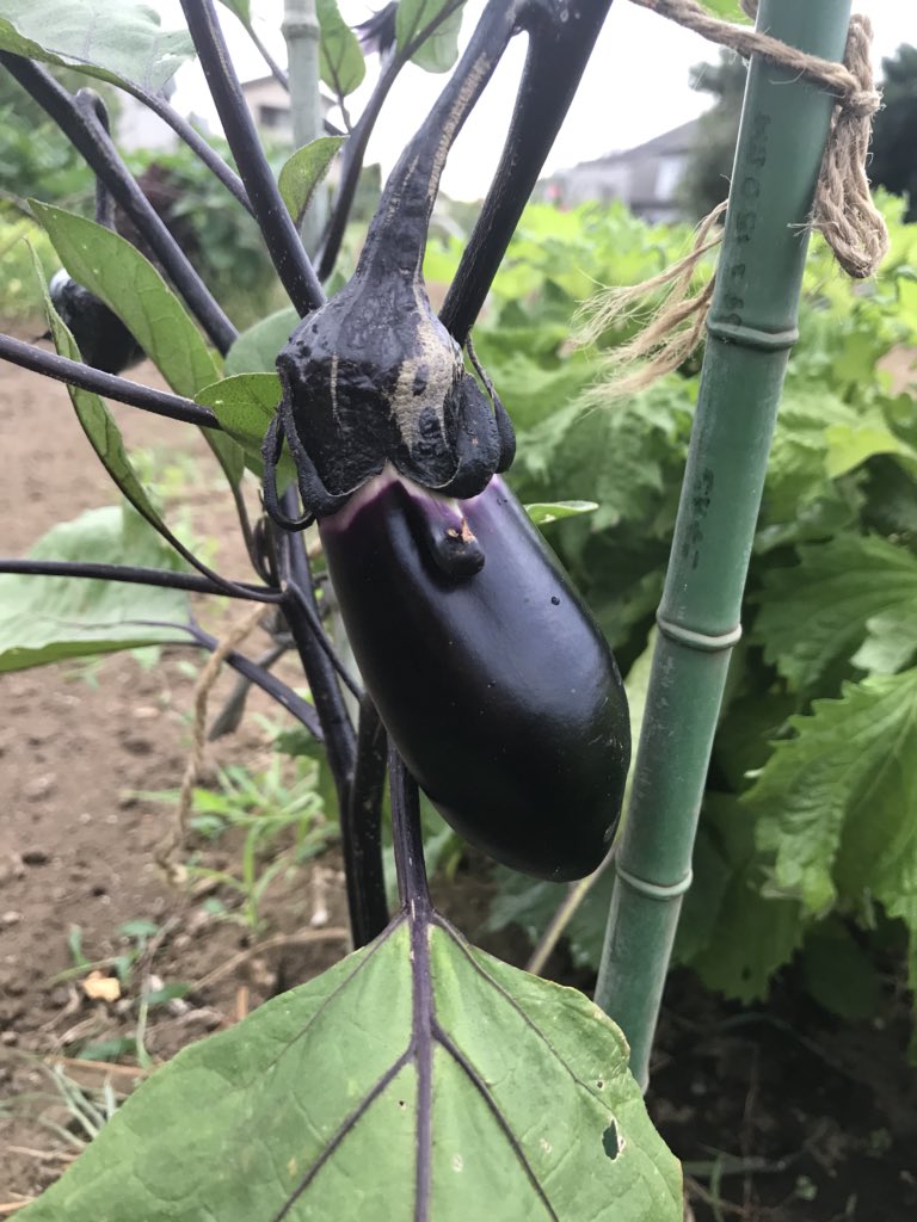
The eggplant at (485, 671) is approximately 5.7 cm in width.
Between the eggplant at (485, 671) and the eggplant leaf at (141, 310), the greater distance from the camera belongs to the eggplant leaf.
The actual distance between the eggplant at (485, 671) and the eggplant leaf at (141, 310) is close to 15.1 cm.
